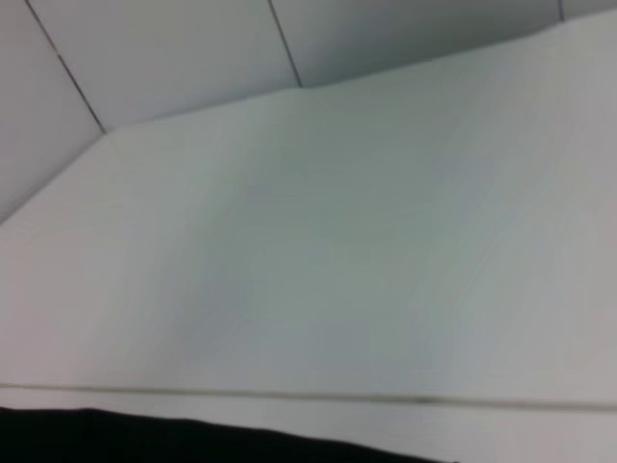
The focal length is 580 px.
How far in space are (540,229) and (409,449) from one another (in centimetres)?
20.6

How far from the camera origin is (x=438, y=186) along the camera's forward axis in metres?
0.545

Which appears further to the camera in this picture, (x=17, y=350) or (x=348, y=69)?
(x=348, y=69)

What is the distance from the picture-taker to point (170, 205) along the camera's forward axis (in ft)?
2.358

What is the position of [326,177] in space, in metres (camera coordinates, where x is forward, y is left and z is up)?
(0.639, -0.013, 0.061)

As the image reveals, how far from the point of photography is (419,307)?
0.421m

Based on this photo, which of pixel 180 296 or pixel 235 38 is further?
pixel 235 38

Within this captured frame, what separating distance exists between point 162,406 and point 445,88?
0.502 metres

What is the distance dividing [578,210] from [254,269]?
0.275 m

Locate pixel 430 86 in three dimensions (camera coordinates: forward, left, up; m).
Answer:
(0.744, -0.147, 0.187)

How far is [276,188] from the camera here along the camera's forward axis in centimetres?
65.9

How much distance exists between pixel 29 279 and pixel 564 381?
0.593 metres

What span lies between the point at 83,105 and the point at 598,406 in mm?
952

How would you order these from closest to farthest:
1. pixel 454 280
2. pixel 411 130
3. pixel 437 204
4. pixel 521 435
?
pixel 521 435 → pixel 454 280 → pixel 437 204 → pixel 411 130

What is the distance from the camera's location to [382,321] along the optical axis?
422 millimetres

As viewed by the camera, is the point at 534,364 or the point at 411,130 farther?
the point at 411,130

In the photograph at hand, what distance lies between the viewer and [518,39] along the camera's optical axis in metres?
0.765

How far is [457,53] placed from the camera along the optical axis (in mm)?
802

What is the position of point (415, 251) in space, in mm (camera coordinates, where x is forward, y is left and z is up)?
(477, -83, -15)

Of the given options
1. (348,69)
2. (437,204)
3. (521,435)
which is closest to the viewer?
(521,435)

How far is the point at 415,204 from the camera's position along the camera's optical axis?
0.534 meters

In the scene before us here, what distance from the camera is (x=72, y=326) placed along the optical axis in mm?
568

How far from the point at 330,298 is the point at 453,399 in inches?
5.66
